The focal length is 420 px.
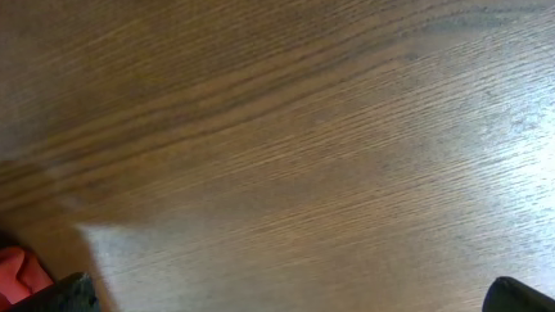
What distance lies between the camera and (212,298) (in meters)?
0.299

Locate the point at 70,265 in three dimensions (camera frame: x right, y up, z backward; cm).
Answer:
(-14.4, -7.6, -29.6)

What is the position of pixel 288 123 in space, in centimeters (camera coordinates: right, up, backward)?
(0.6, 1.8, -22.9)

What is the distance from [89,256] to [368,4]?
0.793 ft

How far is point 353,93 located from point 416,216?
0.089 m

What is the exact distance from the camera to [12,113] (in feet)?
0.795

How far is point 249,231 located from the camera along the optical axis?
10.53 inches

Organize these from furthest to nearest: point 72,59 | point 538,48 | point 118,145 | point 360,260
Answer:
1. point 360,260
2. point 118,145
3. point 72,59
4. point 538,48

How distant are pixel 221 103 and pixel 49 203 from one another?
137 mm

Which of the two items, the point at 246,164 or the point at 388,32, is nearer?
the point at 388,32

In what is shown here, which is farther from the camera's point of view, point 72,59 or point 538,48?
point 72,59

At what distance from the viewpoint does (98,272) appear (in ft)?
0.975

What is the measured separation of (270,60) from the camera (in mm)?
213

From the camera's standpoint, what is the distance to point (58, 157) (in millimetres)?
254

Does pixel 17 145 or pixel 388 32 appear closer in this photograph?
pixel 388 32

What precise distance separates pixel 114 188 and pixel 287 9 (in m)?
0.151

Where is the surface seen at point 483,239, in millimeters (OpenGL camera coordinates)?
(127, -52, -254)

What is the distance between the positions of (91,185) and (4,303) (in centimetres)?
8.9

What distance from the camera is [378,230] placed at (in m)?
0.258

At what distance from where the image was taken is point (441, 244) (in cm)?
25.9

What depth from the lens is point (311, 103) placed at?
222mm

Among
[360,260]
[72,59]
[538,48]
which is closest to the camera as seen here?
[538,48]

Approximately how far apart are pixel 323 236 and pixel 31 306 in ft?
0.667
